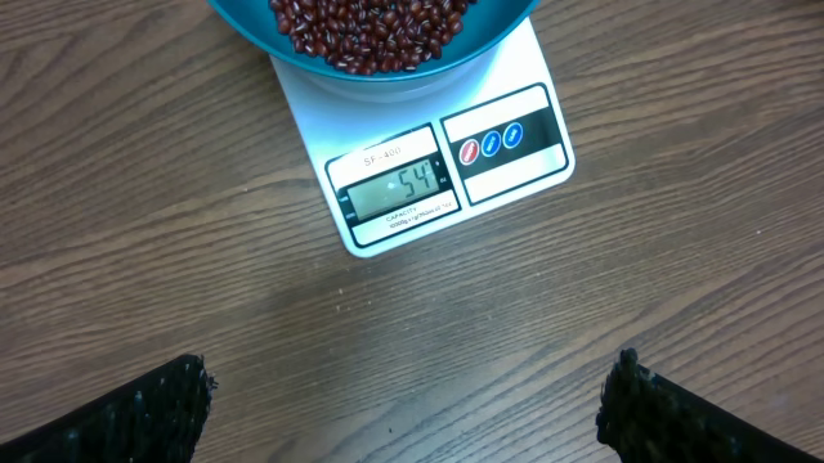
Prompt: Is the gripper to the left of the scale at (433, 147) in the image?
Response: yes

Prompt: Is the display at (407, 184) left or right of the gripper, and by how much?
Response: 3 millimeters to the left

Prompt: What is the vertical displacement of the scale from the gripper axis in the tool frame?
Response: 9 millimeters up

